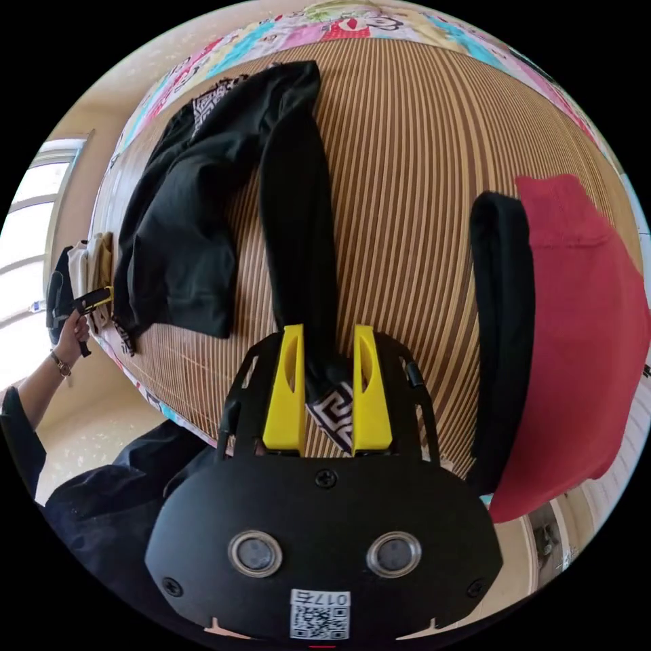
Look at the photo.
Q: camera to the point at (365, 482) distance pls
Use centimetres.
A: 4.3 centimetres
